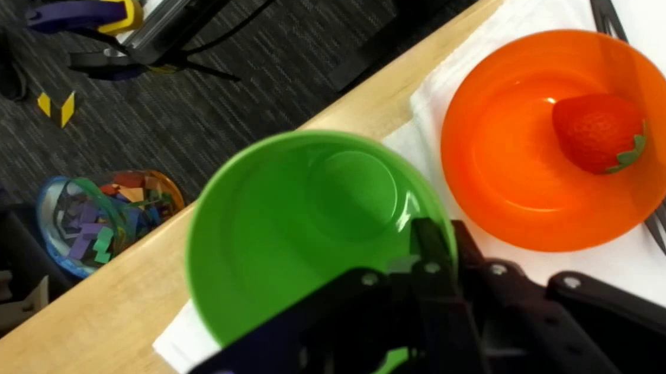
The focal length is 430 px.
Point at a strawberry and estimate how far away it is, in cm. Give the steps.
Location: (598, 120)
Opposite edges: (594, 95), (607, 173)
Size in pixels = √((607 − 594)² + (173 − 95)²) = 79 px
Actual size ≈ 4.3 cm
Depth = focal length × actual size / size in pixels = 430 × 4.3 / 79 = 23.4 cm
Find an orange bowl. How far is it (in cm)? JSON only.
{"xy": [551, 208], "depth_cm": 26.3}
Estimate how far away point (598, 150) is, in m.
0.228
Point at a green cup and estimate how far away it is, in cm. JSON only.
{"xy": [312, 202], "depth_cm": 23.7}
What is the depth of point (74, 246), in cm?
121.3
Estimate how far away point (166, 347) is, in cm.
35.6
